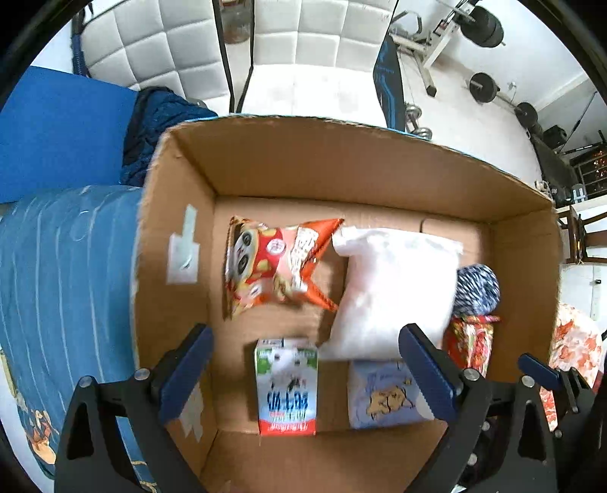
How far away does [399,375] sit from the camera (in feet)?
0.573

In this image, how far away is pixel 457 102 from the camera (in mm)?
1153

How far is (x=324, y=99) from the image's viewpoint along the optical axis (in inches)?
21.90

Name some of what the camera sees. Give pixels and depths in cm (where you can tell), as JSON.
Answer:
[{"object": "milk carton", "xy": [286, 386], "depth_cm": 15.9}, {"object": "orange snack bag", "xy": [276, 261], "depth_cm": 15.1}, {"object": "white padded headboard", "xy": [159, 45]}, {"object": "light blue tissue pack", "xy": [383, 398], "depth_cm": 17.3}, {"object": "blue-white yarn ball", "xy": [475, 288], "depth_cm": 16.8}, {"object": "white plastic pouch", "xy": [390, 288], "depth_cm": 16.0}]

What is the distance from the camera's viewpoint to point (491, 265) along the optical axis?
0.221 m

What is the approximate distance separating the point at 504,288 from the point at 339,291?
20.7cm

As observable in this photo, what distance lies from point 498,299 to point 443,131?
1.393 meters

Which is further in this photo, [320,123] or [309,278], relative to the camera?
[309,278]

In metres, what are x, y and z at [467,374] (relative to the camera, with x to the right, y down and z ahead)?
(0.060, 0.043, 0.063)

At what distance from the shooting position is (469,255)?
8.64 inches

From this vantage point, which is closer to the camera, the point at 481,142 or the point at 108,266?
the point at 108,266

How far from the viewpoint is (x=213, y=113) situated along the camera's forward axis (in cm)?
47.9

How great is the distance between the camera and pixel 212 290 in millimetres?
189

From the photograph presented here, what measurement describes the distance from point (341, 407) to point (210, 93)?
2.486 feet

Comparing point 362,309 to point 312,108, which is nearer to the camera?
point 362,309

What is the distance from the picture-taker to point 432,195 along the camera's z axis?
176 mm

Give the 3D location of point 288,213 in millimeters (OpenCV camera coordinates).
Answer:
(-15, -39, 201)

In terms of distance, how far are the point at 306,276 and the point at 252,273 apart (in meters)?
0.037
